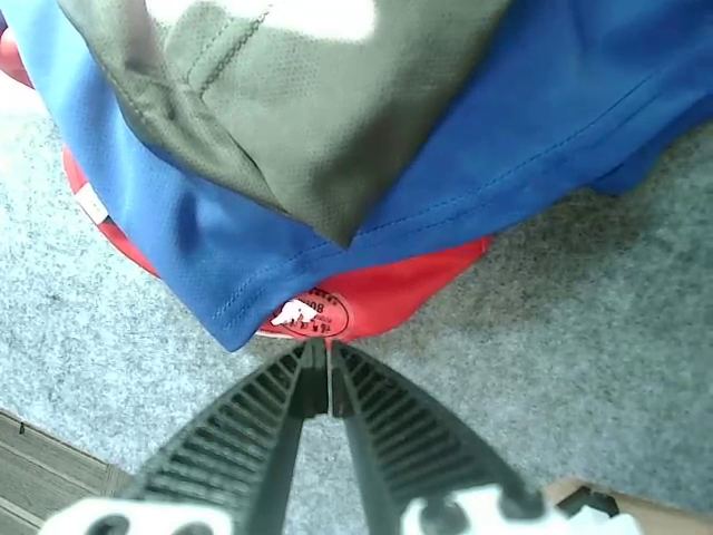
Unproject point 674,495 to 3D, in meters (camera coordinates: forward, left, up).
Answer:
(0.200, -0.128, -0.090)

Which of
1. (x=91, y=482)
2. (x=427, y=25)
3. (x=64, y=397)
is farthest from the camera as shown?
(x=91, y=482)

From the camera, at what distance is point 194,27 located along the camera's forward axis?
0.144m

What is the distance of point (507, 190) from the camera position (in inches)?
6.13

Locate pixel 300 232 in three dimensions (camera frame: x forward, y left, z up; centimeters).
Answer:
(18.1, 2.0, 1.3)

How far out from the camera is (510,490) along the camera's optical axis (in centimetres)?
7.8

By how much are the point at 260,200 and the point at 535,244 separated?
0.384ft

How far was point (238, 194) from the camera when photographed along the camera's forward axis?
6.93 inches

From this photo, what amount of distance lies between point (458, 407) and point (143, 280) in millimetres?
171

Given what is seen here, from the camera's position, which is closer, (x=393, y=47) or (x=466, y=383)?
(x=393, y=47)

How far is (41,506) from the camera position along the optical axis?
1181 millimetres

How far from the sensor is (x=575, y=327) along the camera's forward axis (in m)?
0.206

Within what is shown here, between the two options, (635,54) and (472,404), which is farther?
(472,404)

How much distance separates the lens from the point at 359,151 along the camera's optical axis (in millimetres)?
139

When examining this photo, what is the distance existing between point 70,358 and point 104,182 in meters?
0.145

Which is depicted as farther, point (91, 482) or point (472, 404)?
point (91, 482)

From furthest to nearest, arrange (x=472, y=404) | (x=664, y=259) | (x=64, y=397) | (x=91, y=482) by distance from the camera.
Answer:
(x=91, y=482) > (x=64, y=397) > (x=472, y=404) > (x=664, y=259)

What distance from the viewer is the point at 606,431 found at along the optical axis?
0.672 ft

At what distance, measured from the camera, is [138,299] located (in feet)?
0.872

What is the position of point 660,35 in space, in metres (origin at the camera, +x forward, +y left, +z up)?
(0.163, -0.099, 0.076)

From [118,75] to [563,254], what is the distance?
6.80 inches

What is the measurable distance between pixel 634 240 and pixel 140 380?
0.245 m
